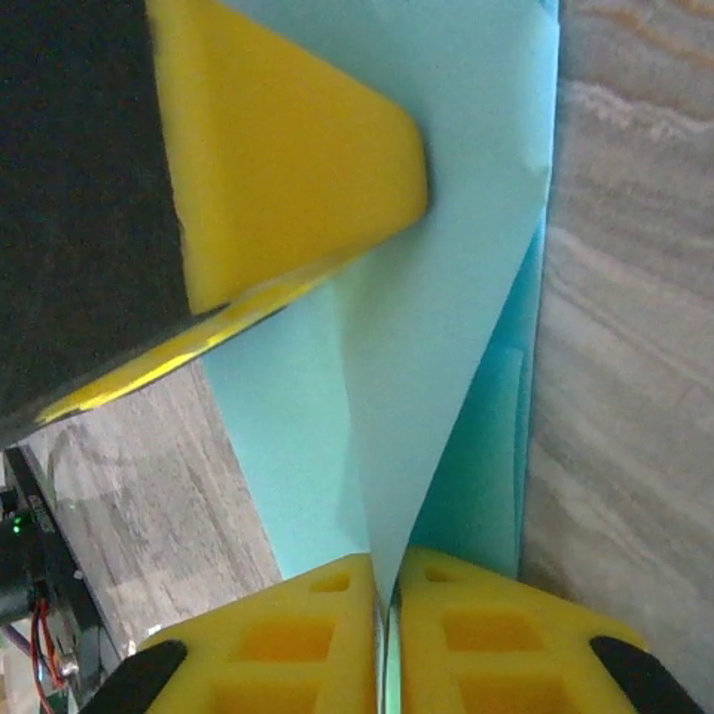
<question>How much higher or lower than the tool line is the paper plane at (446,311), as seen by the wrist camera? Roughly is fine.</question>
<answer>up 0.04 m</answer>
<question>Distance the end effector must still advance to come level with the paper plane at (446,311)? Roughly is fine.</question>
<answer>0.01 m</answer>
